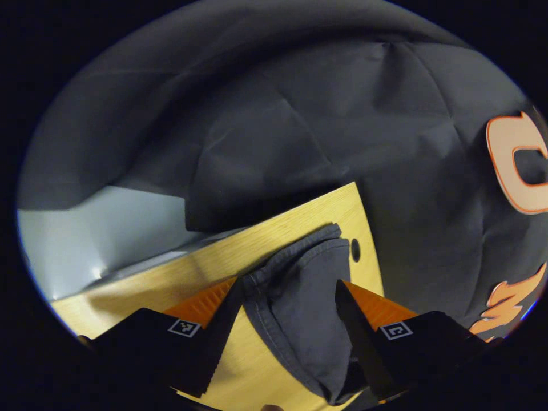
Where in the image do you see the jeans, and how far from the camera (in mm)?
[296, 297], 175 mm

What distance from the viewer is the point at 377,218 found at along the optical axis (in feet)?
1.57

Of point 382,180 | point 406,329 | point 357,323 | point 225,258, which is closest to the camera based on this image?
point 406,329

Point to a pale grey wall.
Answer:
[96,240]

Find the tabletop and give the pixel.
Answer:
(279,234)

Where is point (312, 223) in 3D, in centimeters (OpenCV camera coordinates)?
(5.6, 3.0, 25.9)

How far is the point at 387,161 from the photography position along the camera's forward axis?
1.368 ft

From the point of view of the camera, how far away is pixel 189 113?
1.262ft

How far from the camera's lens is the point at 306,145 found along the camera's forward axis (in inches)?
20.08

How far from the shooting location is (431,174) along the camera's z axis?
1.098 feet

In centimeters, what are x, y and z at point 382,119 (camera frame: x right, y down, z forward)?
(27.4, -25.7, 36.3)

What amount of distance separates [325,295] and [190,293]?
7.00 inches

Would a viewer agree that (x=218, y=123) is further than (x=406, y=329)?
Yes

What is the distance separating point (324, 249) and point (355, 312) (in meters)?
0.14

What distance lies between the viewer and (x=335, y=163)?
0.51m

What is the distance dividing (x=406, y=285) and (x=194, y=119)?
84.1 cm

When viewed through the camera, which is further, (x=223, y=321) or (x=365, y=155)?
(x=365, y=155)

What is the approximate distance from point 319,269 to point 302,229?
0.06 meters

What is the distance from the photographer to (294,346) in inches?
6.00

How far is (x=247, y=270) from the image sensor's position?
157mm
